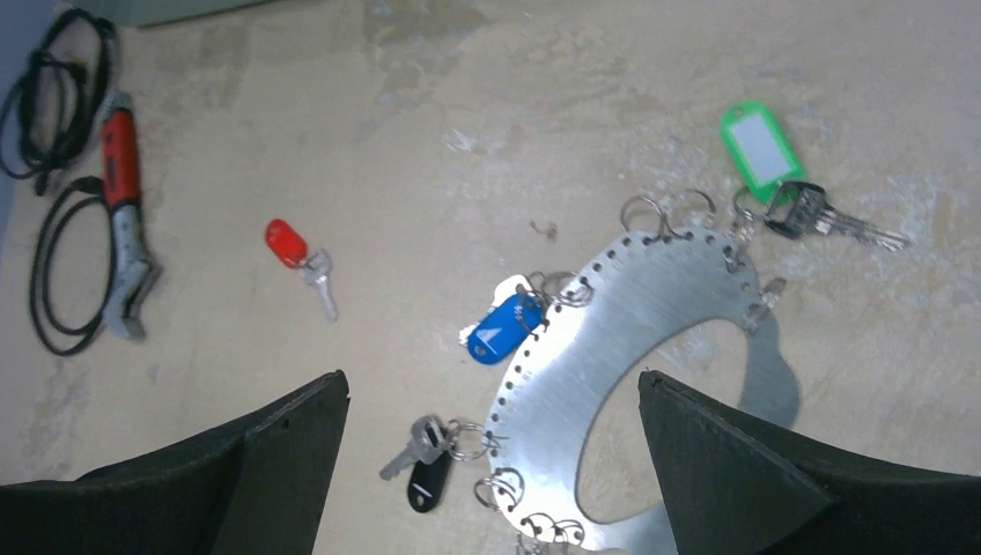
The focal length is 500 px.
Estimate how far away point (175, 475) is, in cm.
7.3
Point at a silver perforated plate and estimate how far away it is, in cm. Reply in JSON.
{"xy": [665, 288], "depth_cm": 24.0}
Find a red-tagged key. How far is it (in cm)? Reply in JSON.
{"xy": [287, 245], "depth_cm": 35.5}
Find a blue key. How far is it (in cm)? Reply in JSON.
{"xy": [499, 334], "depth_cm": 26.8}
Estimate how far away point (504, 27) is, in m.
0.306
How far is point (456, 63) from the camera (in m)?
0.318
